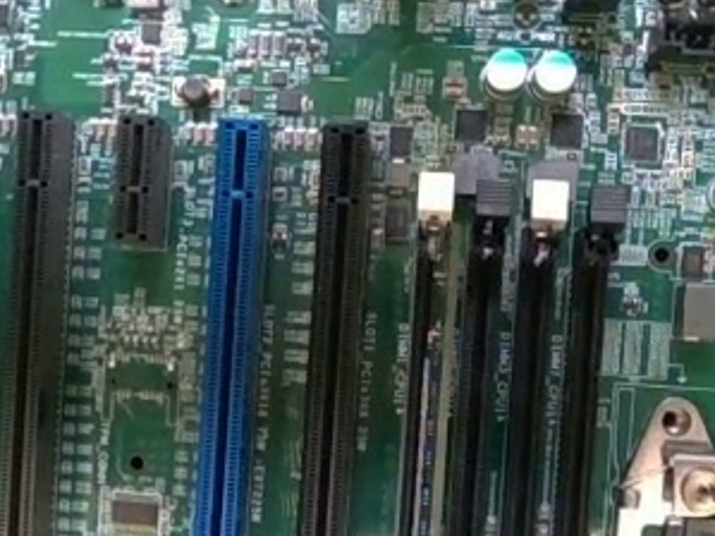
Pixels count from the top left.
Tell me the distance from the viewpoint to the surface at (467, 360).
18.7 centimeters

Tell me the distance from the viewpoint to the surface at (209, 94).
19.5 centimeters

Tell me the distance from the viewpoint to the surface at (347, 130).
18.5 centimeters

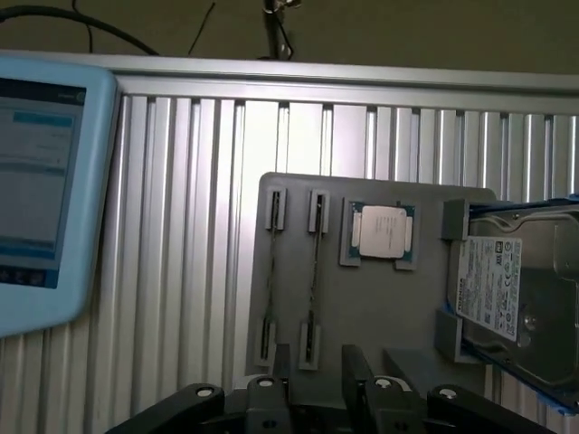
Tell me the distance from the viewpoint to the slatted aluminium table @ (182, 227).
31.9 centimeters

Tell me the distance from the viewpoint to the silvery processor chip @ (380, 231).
29.4 centimeters

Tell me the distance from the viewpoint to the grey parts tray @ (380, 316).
30.4 centimeters

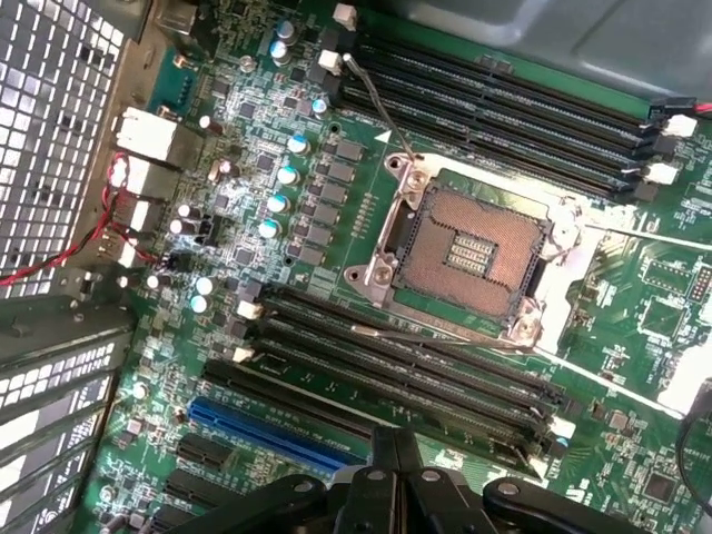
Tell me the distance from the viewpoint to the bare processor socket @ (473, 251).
20.5 centimeters

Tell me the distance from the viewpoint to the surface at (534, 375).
20.6 centimeters

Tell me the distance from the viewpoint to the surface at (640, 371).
20.2 centimeters

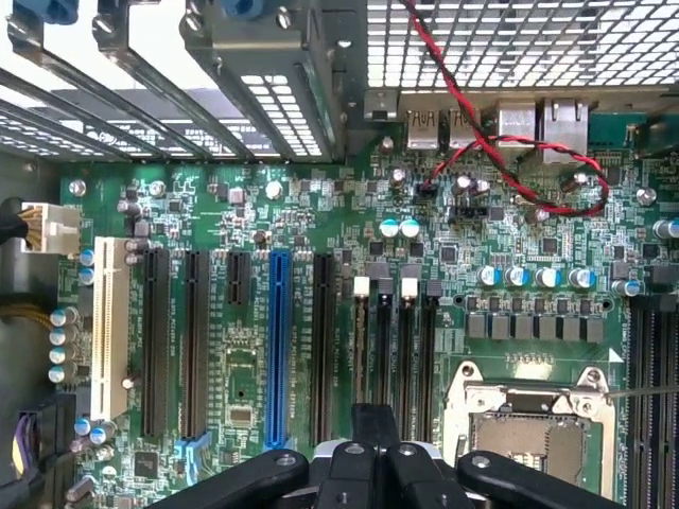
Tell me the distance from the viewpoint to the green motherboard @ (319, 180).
20.1 centimeters

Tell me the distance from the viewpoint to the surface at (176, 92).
12.1 centimeters

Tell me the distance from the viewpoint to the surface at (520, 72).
14.6 centimeters

